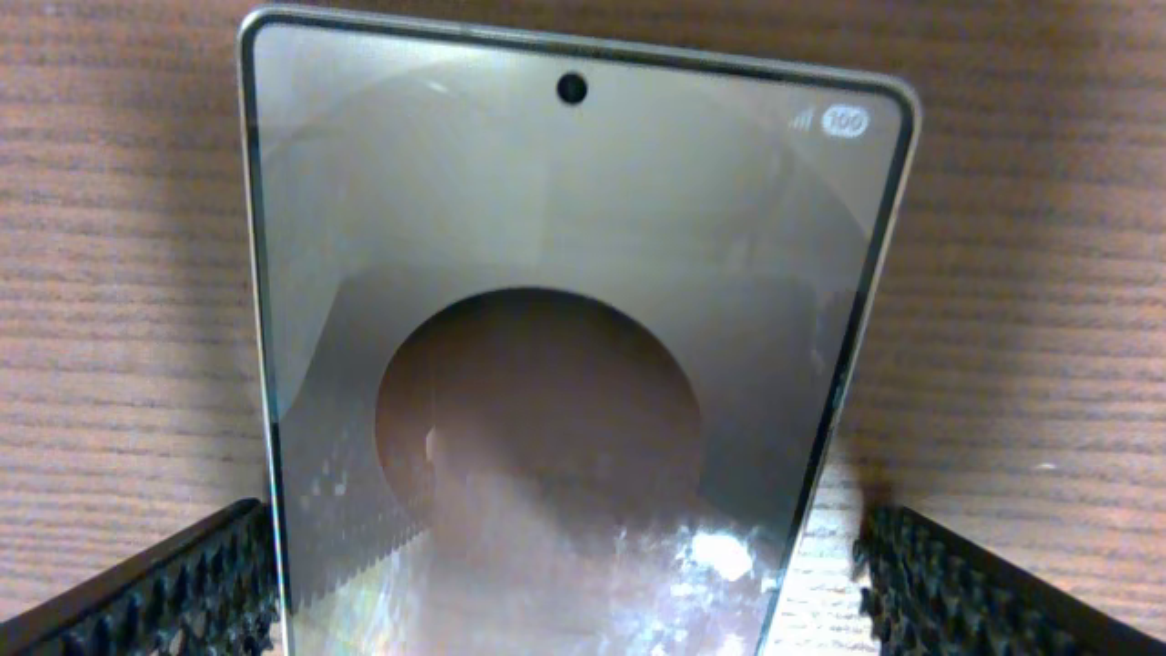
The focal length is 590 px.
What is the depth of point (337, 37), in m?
0.067
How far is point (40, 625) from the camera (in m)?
0.060
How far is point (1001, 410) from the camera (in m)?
0.086
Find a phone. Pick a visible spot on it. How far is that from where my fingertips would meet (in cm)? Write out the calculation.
Where the fingertips would meet: pixel (581, 538), depth: about 9.5 cm
Phone: pixel (572, 219), depth: about 7.4 cm
Ahead = object depth - fingertip depth = 7.4 - 9.5 = -2.1 cm
Right of the fingertips: about -0.1 cm
Down from the fingertips: about -4.7 cm
Distance = sqrt(ahead^2 + right^2 + down^2) = sqrt((-2.1)^2 + (-0.1)^2 + (-4.7)^2) = 5.1 cm
